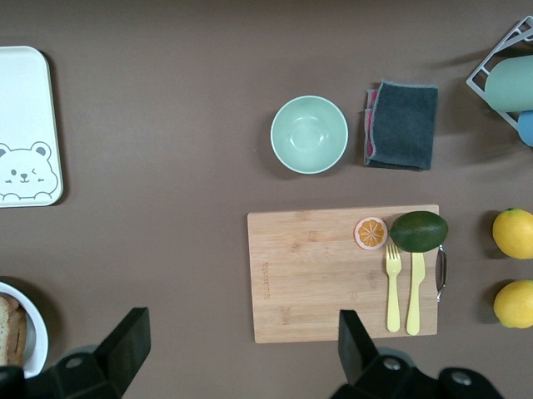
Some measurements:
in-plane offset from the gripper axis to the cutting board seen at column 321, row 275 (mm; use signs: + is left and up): -107, -117
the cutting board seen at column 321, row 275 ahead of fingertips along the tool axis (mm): 390
